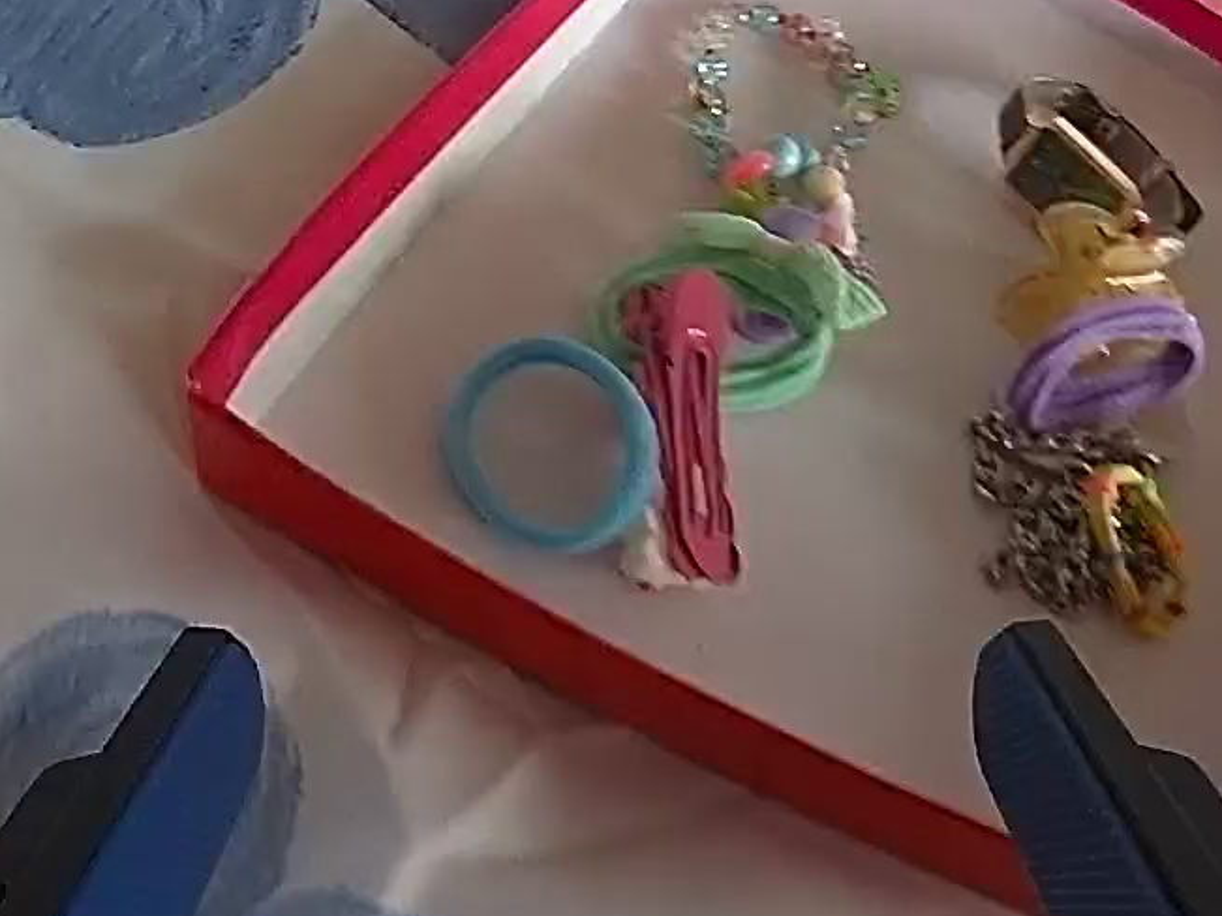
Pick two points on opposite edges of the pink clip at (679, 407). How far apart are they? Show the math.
Physical size ≈ 5.6 cm
Opposite edges: (676, 275), (685, 583)
Size in the image = √((685 − 676)² + (583 − 275)²) = 308 px
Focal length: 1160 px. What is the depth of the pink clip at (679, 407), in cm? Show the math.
Depth = focal length × physical size ÷ size in the image = 1160 × 5.6 ÷ 308 = 21.1 cm
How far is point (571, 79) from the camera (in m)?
0.27
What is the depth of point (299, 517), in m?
0.17
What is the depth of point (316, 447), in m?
0.19
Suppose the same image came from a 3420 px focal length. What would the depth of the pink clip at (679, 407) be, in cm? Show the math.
Depth = focal length × physical size ÷ size in the image = 3420 × 5.6 ÷ 308 = 62.2 cm
